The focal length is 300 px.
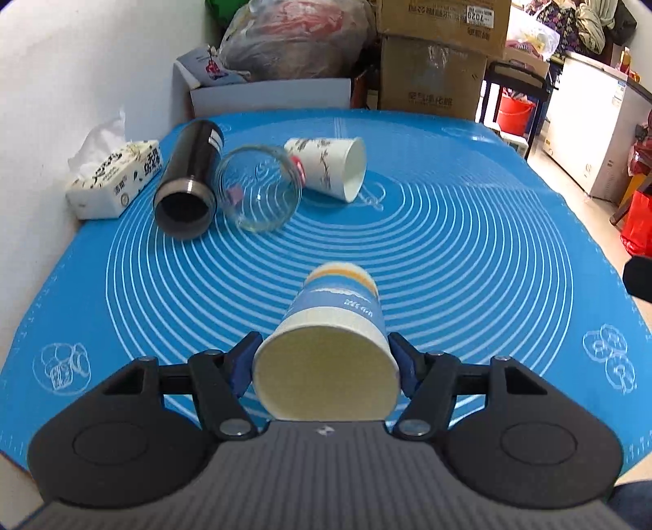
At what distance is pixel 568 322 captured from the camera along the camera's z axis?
0.208 metres

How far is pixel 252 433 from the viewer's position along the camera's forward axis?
5.9cm

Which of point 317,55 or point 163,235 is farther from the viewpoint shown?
point 317,55

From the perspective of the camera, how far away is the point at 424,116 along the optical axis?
57.3 centimetres

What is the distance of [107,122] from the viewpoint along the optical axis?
30.1 cm

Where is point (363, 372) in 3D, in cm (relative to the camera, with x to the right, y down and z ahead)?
(1.3, 3.8, 10.6)

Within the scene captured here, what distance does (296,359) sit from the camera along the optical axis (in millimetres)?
108

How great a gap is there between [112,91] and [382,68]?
553mm

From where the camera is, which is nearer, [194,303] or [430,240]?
[194,303]

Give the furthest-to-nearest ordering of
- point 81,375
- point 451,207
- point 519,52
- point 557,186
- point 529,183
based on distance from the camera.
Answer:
point 557,186
point 519,52
point 529,183
point 451,207
point 81,375

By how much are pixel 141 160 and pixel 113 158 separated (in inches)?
1.67

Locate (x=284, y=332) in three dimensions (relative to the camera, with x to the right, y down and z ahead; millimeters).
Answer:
(-15, 24, 107)

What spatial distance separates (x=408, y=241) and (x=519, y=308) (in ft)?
0.397

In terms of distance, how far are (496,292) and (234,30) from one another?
0.773m

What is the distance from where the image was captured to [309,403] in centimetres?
11.2

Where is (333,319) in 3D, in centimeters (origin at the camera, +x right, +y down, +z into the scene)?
(0.2, 1.9, 10.9)

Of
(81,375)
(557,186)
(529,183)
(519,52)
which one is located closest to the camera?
(81,375)

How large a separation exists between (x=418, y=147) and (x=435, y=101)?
0.272 metres

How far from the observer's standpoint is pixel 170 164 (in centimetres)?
28.2

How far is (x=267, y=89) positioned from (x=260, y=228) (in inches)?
17.03

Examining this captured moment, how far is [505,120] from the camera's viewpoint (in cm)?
178.1

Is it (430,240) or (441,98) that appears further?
(441,98)

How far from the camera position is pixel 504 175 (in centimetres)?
39.2
